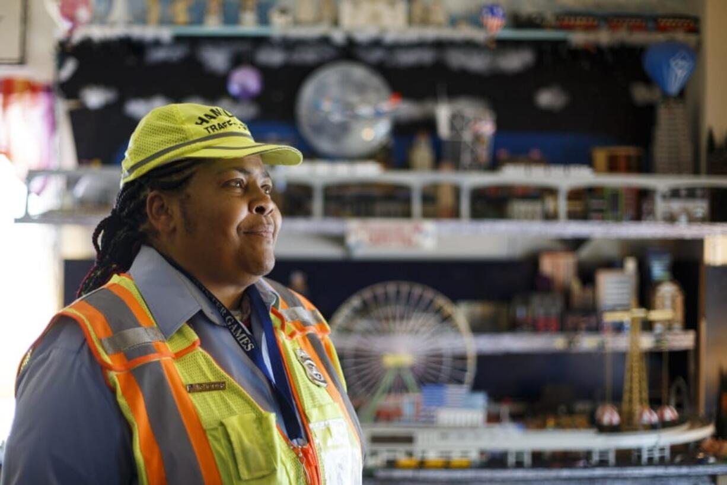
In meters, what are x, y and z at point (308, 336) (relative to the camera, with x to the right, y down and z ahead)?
(-0.10, 0.17, 1.62)

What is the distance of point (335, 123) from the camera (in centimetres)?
443

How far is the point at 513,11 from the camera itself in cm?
460

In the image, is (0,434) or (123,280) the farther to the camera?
(0,434)

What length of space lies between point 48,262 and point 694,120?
331 cm

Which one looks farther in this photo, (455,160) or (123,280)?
(455,160)

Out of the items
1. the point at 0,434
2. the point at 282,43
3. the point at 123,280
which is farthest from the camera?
the point at 282,43

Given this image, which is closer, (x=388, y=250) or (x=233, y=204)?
(x=233, y=204)

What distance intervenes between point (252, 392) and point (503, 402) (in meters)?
3.32

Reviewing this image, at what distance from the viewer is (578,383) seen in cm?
458

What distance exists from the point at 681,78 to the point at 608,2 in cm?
59

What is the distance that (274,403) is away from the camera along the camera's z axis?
54.6 inches

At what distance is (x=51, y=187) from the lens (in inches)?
173

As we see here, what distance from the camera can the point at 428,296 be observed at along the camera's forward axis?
14.8 ft

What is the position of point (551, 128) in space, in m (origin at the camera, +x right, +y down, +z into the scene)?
(0.97, -0.59, 4.64)

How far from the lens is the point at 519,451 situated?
409 centimetres

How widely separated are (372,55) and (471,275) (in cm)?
123

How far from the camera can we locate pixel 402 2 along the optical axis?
4.46 metres

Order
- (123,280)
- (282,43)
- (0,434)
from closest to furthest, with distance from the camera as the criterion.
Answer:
(123,280)
(0,434)
(282,43)

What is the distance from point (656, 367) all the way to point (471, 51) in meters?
1.88

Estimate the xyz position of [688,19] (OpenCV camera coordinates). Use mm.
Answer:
(1626, -1117, 4500)

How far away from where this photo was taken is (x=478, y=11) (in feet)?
15.1

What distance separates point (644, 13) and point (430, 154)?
1.36 m
